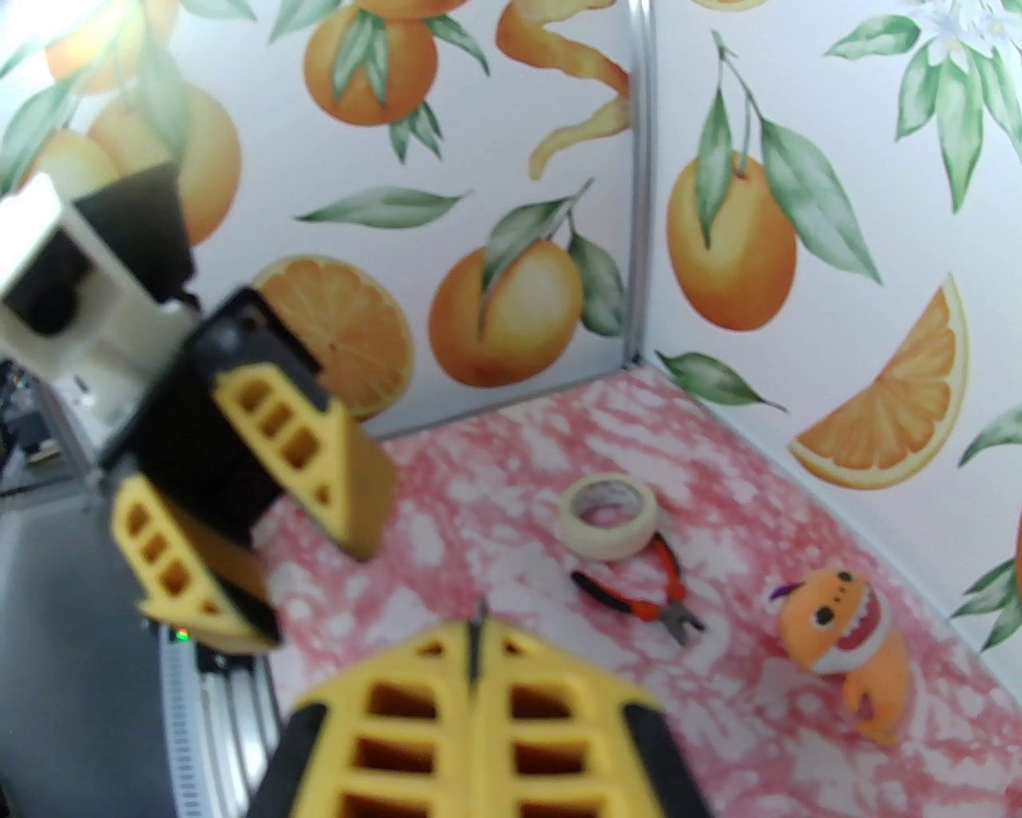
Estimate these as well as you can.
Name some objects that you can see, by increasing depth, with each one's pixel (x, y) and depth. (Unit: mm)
orange shark plush toy: [833, 621]; 366 mm
red and black pliers: [674, 614]; 482 mm
masking tape roll: [635, 498]; 604 mm

